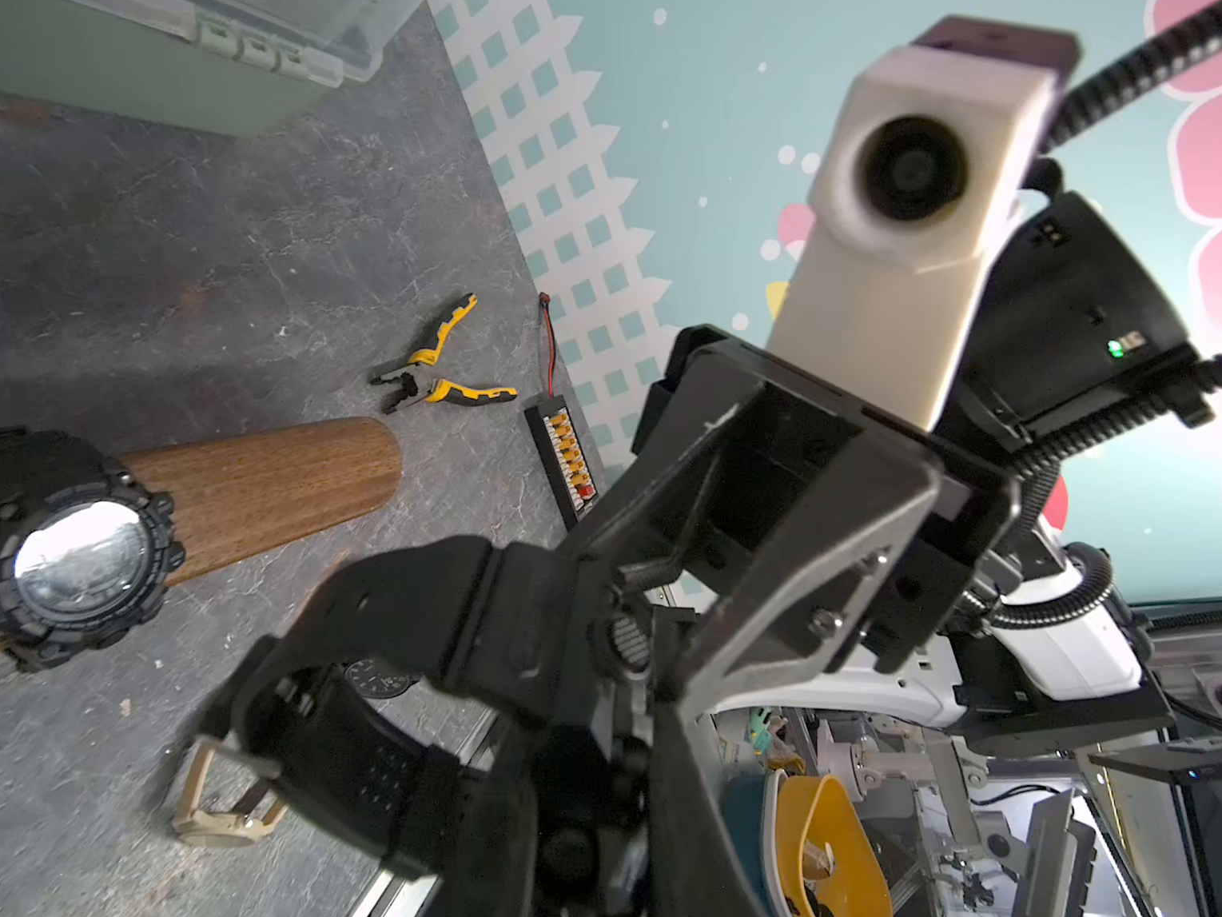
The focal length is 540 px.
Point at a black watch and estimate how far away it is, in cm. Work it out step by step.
Location: (71, 553)
Edges: (31, 433), (96, 647)
Apparent size = √((96 − 31)² + (647 − 433)²) = 224 px
True size ≈ 6.9 cm
Distance = focal length × true size ÷ apparent size = 540 × 6.9 ÷ 224 = 16.6 cm
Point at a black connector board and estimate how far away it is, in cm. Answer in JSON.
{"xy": [556, 436], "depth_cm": 59.7}
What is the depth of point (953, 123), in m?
0.11
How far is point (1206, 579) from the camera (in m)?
0.56
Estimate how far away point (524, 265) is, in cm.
68.0
